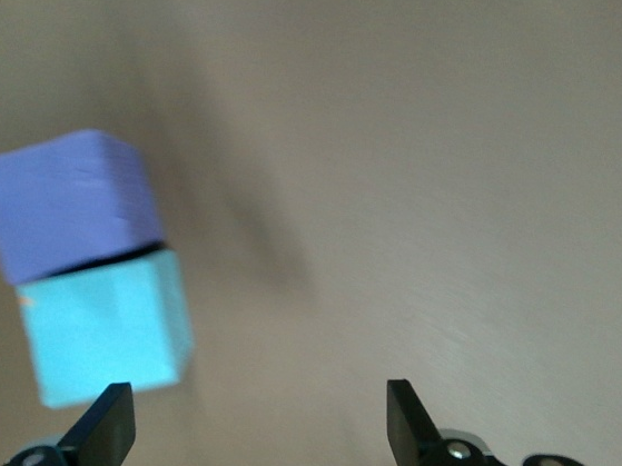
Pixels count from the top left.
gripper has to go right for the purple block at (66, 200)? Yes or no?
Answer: no
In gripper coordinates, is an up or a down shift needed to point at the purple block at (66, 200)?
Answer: up
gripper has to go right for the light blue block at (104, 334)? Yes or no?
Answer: no
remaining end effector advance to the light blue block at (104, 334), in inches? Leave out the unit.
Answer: 1.5
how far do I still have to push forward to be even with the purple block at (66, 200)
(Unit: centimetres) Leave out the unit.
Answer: 3.9
